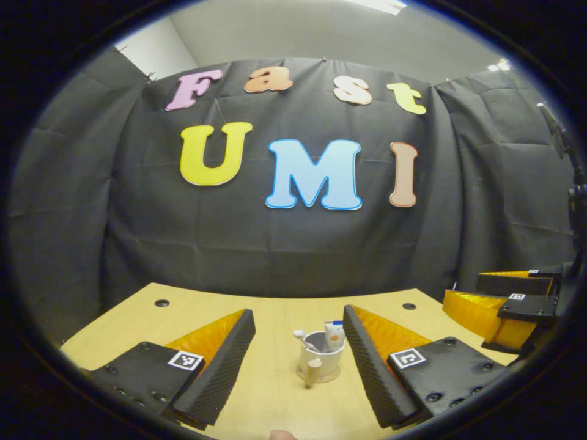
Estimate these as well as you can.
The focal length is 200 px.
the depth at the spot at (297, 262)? 69.2 centimeters
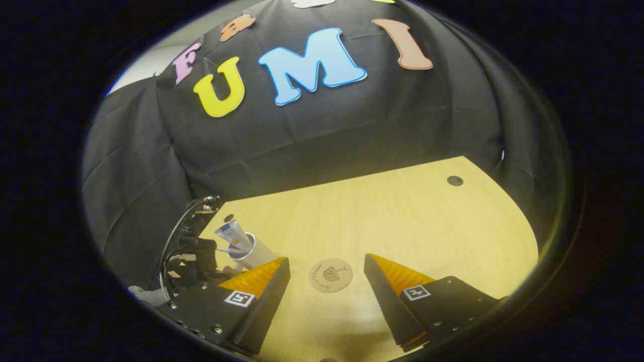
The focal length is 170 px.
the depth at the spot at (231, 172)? 72.5 centimeters
